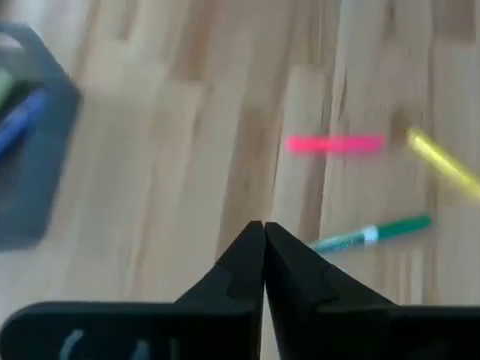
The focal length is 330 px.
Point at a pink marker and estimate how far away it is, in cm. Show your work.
Position in the image: (361, 144)
Endpoints: (286, 145), (384, 145)
Size in the image = 384 − 286 = 98 px
Real size ≈ 9.0 cm
Depth = focal length × real size / size in the image = 330 × 9.0 / 98 = 30.3 cm
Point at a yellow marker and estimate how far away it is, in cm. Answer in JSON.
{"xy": [430, 151], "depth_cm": 28.6}
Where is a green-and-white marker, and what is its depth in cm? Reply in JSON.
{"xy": [374, 234], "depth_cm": 27.3}
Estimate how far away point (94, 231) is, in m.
0.303
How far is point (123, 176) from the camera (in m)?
0.314
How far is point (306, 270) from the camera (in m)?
0.071
